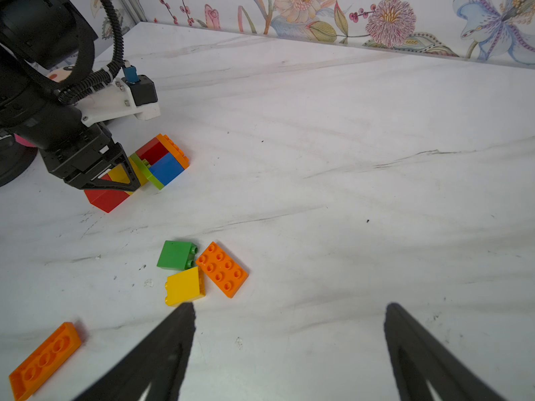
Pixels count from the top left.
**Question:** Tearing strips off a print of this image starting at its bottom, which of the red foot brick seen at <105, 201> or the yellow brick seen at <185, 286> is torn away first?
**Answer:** the yellow brick

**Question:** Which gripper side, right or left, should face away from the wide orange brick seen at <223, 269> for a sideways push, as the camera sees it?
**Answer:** right

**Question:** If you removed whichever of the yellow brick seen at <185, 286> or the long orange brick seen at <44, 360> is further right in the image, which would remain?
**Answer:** the long orange brick

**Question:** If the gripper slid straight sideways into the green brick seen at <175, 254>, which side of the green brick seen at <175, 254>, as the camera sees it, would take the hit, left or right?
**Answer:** right

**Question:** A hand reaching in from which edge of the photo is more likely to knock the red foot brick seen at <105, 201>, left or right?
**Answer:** left

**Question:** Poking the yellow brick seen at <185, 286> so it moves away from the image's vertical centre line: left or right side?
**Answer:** right

